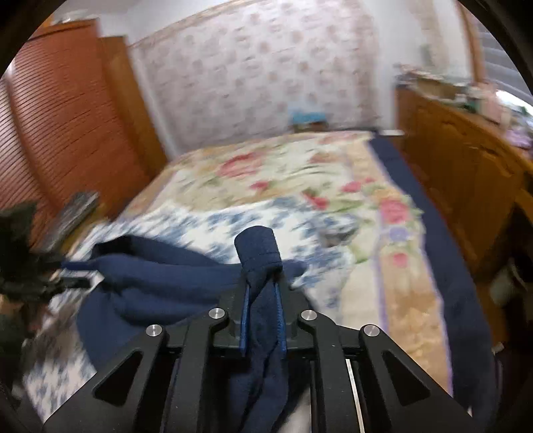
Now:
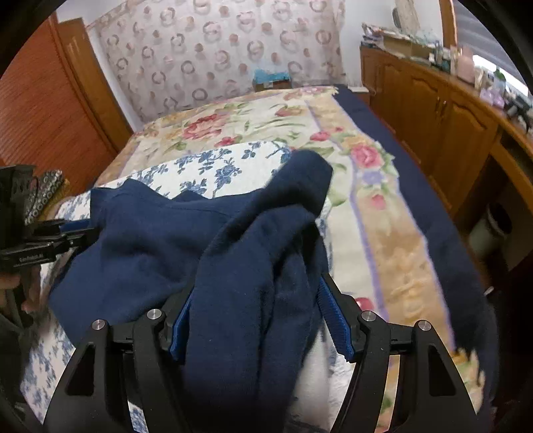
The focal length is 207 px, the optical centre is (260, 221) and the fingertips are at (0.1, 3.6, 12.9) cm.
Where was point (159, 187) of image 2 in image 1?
[192, 241]
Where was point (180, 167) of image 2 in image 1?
[213, 224]
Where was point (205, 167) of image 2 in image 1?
[232, 232]
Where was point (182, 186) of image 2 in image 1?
[212, 245]
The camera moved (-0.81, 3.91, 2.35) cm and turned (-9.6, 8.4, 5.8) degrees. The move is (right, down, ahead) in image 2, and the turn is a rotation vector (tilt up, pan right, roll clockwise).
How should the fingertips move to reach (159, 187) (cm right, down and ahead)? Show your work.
Match in image 1: (192, 241)
Lens distortion: too large to triangulate
Depth ≈ 23.6 cm
Right of the camera ≈ -12.8 cm
Down from the camera ≈ -4.3 cm
Offset = (right, down, depth) - fingertips = (-12.8, -4.3, 23.6) - (0.1, 3.6, 12.9) = (-12.9, -7.9, 10.7) cm
Would closing now pinch that exact spot? no
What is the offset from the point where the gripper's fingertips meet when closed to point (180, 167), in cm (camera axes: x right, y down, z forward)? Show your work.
Match in image 1: (213, 224)
Lens distortion: too large to triangulate
Depth ≈ 25.0 cm
Right of the camera ≈ -10.5 cm
Down from the camera ≈ -7.1 cm
Offset = (right, down, depth) - fingertips = (-10.5, -7.1, 25.0) - (0.1, 3.6, 12.9) = (-10.6, -10.7, 12.1) cm
Would closing now pinch that exact spot? no
